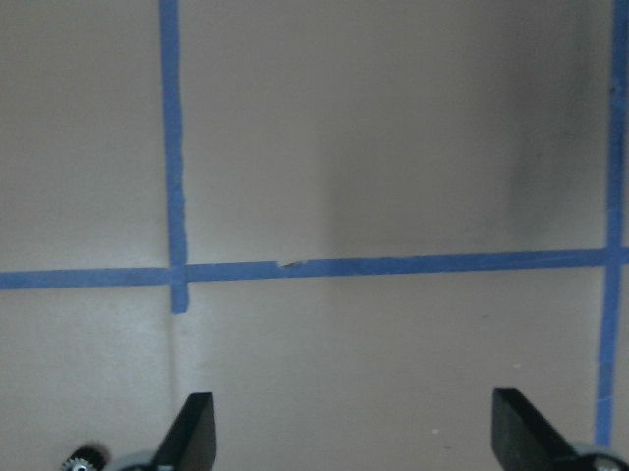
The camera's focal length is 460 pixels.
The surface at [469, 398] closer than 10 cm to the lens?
No
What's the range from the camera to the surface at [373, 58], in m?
Close to 0.242 m.
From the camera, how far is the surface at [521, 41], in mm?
243 mm or so.
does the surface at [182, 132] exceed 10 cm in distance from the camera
Yes
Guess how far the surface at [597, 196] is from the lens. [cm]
Approximately 25.4 cm.
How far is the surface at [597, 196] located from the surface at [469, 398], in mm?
roughly 136 mm
